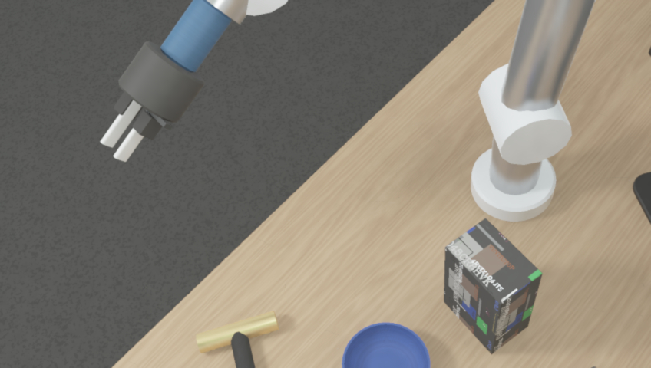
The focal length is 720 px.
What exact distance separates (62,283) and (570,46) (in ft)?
5.101

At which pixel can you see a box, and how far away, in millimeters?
(490,285), 828 millimeters

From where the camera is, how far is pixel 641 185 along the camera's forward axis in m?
1.044

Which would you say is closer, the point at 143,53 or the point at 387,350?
the point at 143,53

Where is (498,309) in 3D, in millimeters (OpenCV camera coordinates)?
(198, 144, 828)

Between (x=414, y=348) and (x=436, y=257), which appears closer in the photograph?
(x=414, y=348)

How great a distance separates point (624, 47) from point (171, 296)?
48.47 inches

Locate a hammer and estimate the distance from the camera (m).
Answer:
(238, 337), 0.973 m

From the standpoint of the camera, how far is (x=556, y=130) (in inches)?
35.12

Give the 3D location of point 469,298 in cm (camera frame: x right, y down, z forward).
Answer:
(17.8, 14.2, 89.3)

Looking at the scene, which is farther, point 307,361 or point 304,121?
point 304,121

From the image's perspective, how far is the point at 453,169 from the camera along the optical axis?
111.1cm

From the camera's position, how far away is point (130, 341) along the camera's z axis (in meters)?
1.816

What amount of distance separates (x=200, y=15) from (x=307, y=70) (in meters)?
1.452

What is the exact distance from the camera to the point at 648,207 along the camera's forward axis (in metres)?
1.023

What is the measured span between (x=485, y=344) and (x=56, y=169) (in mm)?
1603

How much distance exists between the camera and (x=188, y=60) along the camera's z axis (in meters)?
0.829

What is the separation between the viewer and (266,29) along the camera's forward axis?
238.2 cm

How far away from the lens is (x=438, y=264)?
1.025 meters
